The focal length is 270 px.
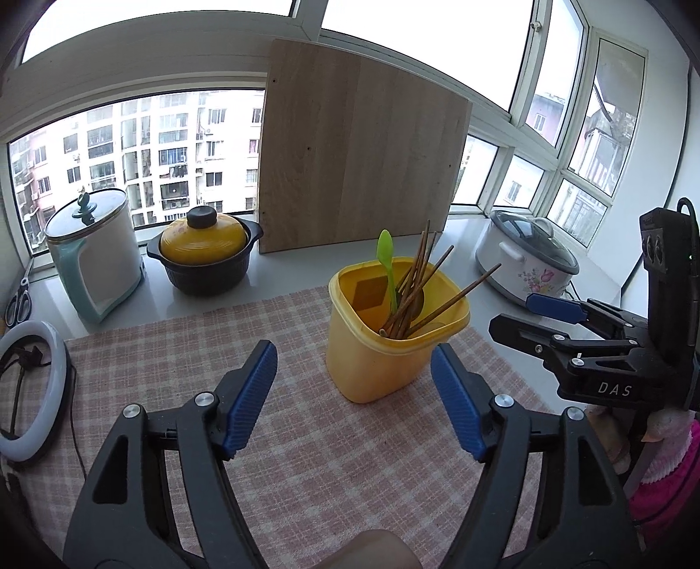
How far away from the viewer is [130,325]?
301 millimetres

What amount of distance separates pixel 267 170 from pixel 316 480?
46.7 cm

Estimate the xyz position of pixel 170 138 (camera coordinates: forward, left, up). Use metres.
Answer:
(0.389, 0.356, 0.271)

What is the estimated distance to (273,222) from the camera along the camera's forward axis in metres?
0.492

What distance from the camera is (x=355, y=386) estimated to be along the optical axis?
0.924 feet

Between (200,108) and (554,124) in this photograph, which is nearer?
(200,108)

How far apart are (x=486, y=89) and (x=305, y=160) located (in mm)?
764

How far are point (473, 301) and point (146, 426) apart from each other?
57.9 centimetres

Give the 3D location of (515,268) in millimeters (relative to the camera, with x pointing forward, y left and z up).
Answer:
(509, -357, 16)

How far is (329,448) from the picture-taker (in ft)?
0.834

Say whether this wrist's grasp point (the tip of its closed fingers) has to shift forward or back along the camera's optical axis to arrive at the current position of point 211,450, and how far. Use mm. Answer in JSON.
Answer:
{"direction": "back", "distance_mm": 75}

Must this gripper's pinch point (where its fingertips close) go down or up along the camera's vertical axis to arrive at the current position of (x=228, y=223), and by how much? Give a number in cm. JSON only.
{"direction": "up", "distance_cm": 12.1}

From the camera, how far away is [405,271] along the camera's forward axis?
0.336 m

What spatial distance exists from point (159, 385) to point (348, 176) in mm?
496

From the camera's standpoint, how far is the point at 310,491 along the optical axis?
0.209 meters

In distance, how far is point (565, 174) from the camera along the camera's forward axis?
1197 mm

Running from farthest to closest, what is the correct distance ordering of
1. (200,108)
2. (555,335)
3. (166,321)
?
(200,108)
(166,321)
(555,335)

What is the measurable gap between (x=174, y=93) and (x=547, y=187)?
185.4 cm

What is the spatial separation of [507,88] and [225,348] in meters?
1.215

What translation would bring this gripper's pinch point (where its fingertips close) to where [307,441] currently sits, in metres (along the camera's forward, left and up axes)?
(0.126, 0.049, -0.149)

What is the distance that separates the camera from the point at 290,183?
1.544 feet

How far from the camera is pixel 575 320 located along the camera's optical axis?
16.7 cm

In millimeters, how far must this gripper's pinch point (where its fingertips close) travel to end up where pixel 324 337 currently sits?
261

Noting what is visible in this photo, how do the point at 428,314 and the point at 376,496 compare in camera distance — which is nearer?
the point at 376,496

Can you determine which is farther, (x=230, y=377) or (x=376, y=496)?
(x=376, y=496)

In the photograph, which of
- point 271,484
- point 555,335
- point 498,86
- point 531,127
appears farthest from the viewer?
point 531,127

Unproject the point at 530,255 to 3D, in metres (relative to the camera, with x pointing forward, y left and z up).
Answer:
(0.476, -0.375, 0.044)
